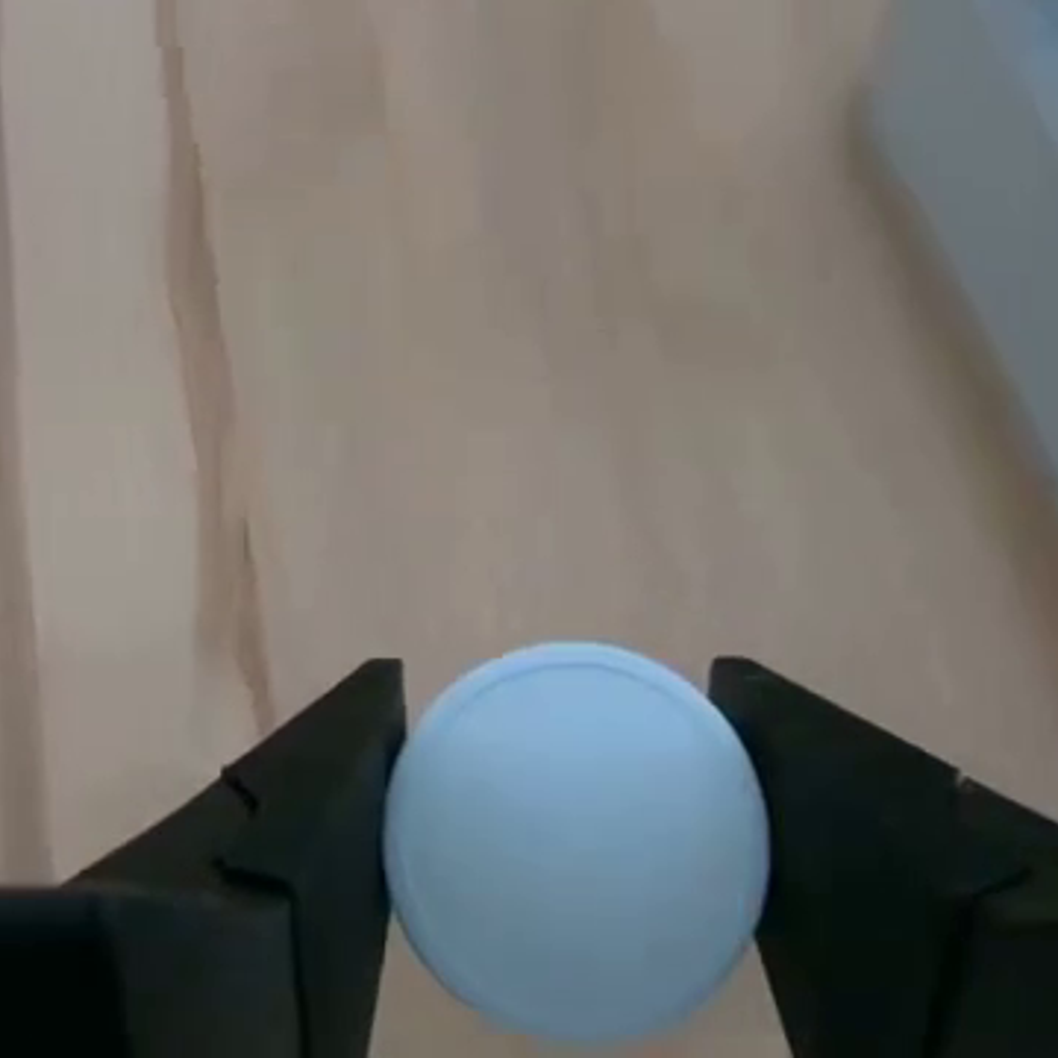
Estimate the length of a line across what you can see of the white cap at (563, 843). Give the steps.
Actual span ≈ 3.4 cm
Endpoints: (386, 843), (768, 843)
Apparent span = 768 − 386 = 382 px
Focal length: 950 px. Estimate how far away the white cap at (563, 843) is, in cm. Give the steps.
Distance from the camera = focal length × actual span ÷ apparent span = 950 × 3.4 ÷ 382 = 8.5 cm
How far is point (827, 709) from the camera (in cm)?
8.8
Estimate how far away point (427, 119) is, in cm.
21.5
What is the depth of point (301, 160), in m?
0.216
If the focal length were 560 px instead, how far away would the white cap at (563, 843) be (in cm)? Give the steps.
Distance from the camera = focal length × actual span ÷ apparent span = 560 × 3.4 ÷ 382 = 5.0 cm
